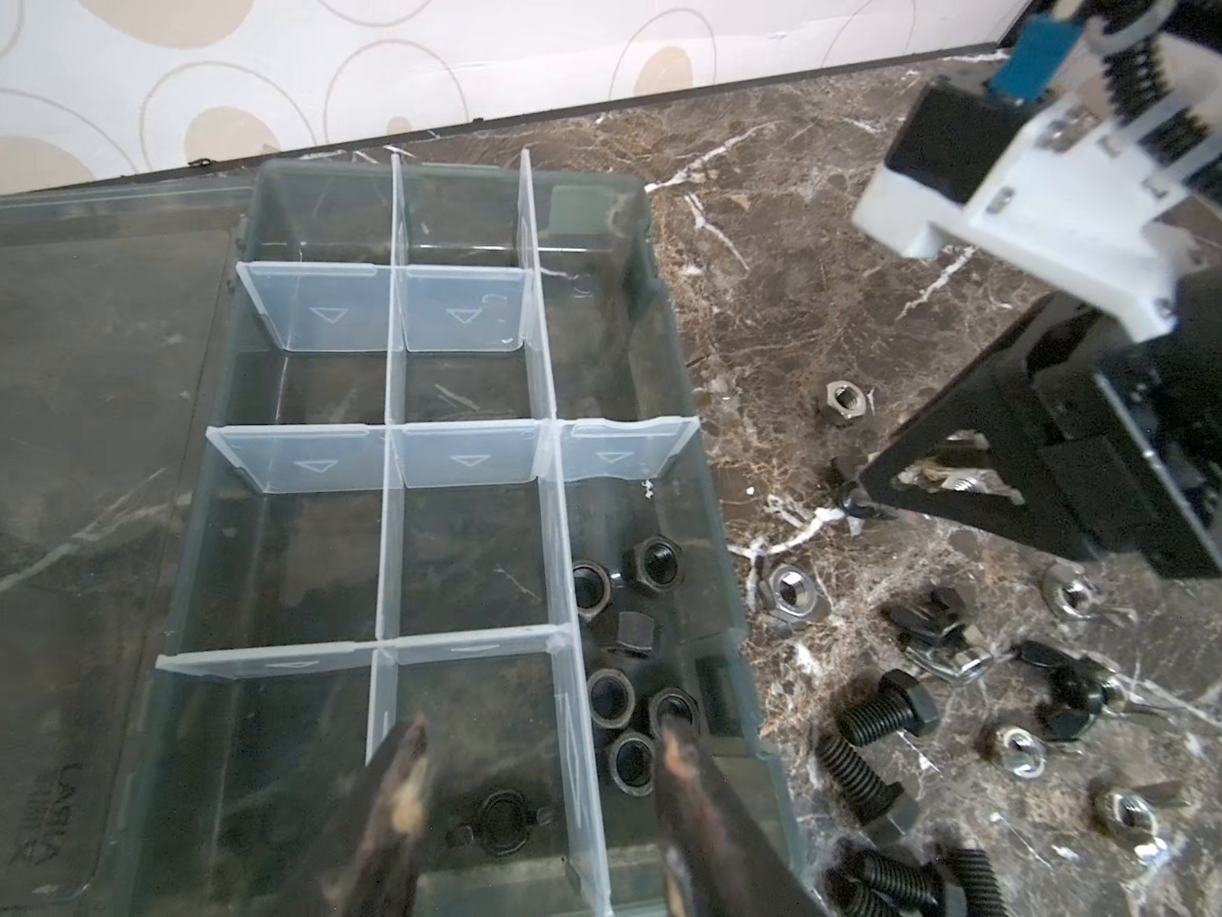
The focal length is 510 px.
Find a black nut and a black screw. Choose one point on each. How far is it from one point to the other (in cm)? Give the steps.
Black nut: at (650, 565), depth ≈ 23.2 cm
Black screw: at (905, 708), depth ≈ 21.0 cm
Gap in the image plane ≈ 11.2 cm
Depth gap = 23.2 - 21.0 = 2.2 cm
Straight-line distance = √(gap in the image plane² + depth gap²) = √(11.2² + 2.2²) = 11.4 cm
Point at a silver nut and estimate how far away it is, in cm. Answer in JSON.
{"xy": [844, 406], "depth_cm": 29.1}
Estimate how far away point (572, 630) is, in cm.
16.5
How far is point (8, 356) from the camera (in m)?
0.248
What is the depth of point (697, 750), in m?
0.083
